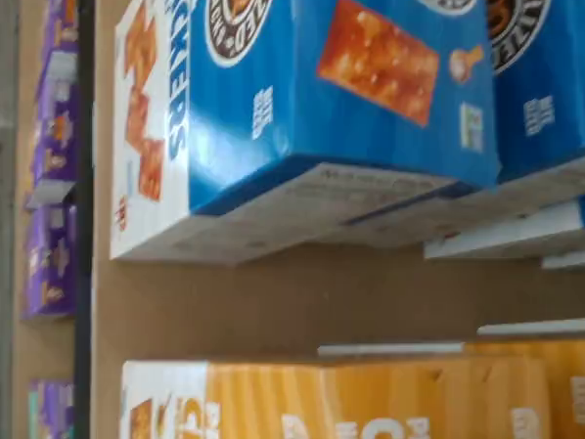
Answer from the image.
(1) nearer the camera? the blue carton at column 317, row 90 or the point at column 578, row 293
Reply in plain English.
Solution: The blue carton at column 317, row 90, it seems.
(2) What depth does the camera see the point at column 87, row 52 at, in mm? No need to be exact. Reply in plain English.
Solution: That's 393 mm.
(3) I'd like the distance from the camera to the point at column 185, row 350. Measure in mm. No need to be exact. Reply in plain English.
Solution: I'd estimate 335 mm.
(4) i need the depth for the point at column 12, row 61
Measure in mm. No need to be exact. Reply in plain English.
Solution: 1033 mm from the camera.
